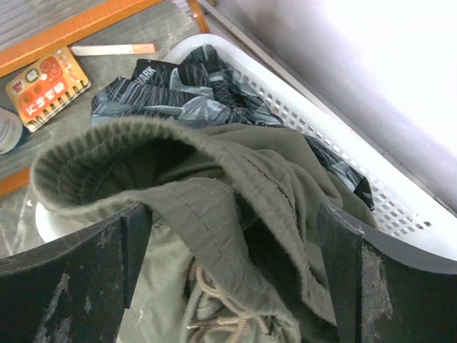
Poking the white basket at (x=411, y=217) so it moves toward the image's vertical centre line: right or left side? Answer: right
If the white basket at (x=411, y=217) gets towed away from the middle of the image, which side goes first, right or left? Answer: right
